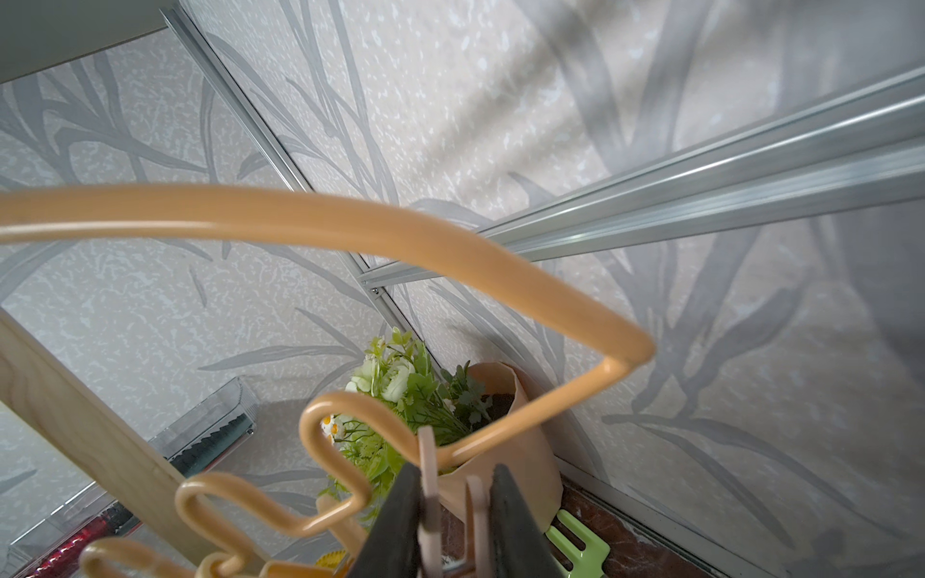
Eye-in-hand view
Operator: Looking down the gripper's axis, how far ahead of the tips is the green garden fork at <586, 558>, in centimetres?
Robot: 15.9
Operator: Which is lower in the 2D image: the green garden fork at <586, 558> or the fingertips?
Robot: the green garden fork at <586, 558>
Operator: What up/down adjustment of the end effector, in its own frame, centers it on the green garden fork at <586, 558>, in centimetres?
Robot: down by 36.5
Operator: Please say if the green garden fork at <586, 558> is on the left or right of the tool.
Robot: right
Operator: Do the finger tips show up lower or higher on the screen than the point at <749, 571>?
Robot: higher
